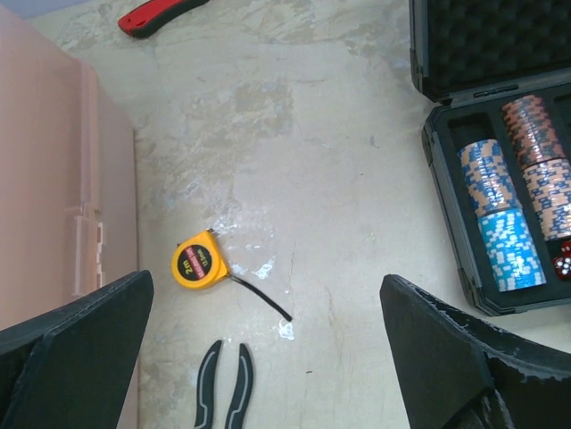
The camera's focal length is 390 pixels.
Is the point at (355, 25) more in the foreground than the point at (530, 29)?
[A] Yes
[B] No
B
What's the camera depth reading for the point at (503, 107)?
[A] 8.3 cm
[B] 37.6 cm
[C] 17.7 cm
B
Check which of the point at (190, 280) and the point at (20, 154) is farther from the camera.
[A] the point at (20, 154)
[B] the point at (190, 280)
B
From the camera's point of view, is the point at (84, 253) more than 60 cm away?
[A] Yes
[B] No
B
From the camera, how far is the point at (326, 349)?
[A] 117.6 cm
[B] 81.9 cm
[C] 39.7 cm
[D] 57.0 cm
C
